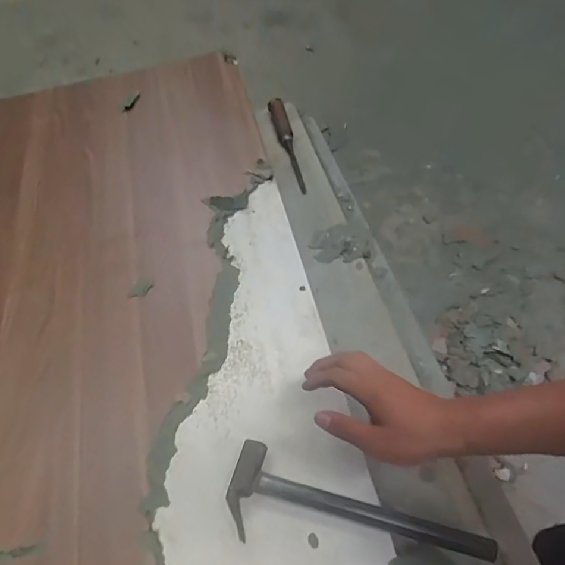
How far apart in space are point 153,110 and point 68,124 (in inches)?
7.13

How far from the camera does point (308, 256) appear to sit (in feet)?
2.644

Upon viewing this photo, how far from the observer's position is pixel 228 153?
3.026 feet

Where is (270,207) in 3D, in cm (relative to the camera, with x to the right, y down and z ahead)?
(-2.0, -12.7, 80.5)

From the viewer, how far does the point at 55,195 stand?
875 mm

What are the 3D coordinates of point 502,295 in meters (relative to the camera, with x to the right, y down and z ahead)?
(0.739, 0.043, 1.590)

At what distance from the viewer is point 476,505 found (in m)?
0.581

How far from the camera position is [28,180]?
35.27 inches

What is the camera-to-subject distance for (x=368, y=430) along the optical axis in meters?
0.451

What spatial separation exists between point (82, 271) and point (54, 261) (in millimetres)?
57

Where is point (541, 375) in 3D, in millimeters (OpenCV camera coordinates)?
(767, 276, 1405)

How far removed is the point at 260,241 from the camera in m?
0.769

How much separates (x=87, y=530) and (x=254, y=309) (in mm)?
342

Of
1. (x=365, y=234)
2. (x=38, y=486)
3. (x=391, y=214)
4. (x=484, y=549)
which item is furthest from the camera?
(x=391, y=214)

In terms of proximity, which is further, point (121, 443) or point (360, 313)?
point (360, 313)

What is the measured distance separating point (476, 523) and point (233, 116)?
83.1cm

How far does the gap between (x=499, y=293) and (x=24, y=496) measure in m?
1.473

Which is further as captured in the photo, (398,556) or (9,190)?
(9,190)

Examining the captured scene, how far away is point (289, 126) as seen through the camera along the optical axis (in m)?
0.984

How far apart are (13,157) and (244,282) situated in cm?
58.6

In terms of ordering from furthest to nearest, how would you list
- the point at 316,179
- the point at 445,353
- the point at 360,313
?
1. the point at 445,353
2. the point at 316,179
3. the point at 360,313

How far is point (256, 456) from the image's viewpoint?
0.552 meters

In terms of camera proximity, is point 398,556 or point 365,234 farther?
point 365,234
